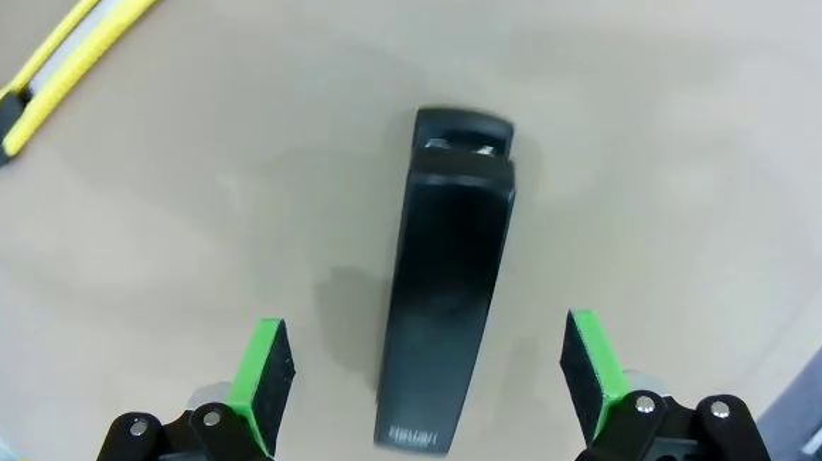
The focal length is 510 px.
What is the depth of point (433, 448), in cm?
16.3
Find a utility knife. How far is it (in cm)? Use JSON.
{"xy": [72, 64], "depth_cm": 16.9}
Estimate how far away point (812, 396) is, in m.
1.135
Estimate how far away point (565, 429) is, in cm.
20.2
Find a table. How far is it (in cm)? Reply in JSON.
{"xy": [674, 43], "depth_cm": 15.9}
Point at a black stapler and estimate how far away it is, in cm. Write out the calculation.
Location: (447, 256)
Edge pixels: (394, 274), (493, 288)
Apparent span = √((493 − 394)² + (288 − 274)²) = 100 px
True span ≈ 2.7 cm
Distance = focal length × true span / apparent span = 510 × 2.7 / 100 = 13.8 cm
